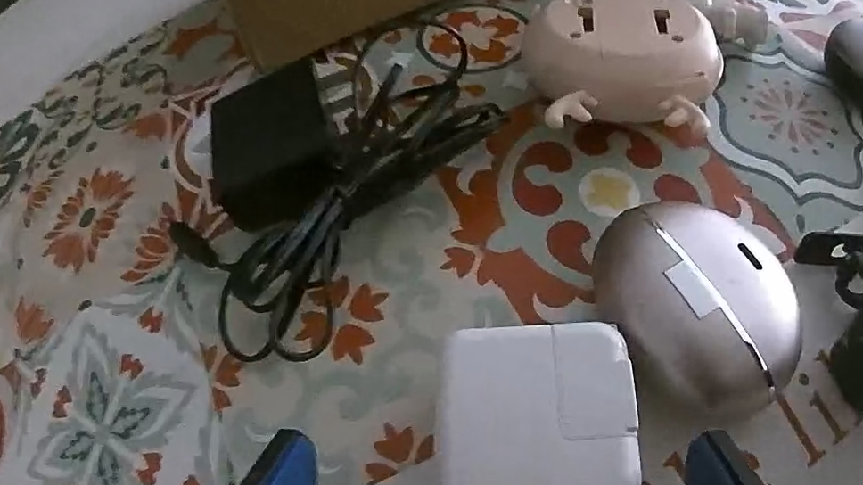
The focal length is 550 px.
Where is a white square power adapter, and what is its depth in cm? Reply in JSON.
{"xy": [538, 415], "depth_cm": 11.3}
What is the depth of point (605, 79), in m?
0.158
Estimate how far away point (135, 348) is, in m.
0.156
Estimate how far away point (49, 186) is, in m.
0.198
